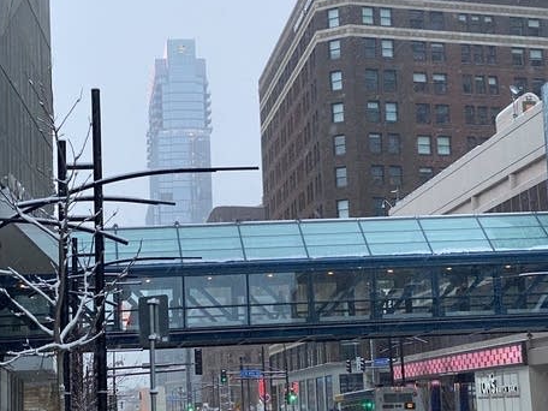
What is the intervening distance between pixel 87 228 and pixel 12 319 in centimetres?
3309

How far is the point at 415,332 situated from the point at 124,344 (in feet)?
42.1

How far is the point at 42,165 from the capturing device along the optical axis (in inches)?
1709

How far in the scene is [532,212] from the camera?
58.7m

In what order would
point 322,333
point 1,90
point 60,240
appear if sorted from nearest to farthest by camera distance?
point 60,240 → point 1,90 → point 322,333

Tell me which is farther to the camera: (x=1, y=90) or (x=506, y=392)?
(x=506, y=392)

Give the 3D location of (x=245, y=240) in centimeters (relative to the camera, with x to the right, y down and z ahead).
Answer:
(-127, 160, 5151)

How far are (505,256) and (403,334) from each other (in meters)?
5.81

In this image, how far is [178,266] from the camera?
161 ft

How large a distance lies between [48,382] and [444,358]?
26.5 meters

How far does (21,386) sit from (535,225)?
3321 cm

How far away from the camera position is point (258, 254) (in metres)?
50.5

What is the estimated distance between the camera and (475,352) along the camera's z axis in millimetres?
72165

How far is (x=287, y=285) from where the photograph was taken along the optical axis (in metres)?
50.3

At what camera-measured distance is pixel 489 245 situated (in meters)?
52.2

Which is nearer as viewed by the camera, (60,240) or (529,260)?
(60,240)

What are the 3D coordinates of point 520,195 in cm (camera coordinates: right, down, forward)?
(1376, -57, 6378)

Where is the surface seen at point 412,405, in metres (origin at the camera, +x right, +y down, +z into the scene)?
(6.58, 9.49, 54.32)

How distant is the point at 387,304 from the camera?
52.3 metres

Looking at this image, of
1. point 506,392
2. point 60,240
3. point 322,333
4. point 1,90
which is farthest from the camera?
point 506,392

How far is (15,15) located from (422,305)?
955 inches

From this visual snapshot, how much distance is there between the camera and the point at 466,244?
52164 mm
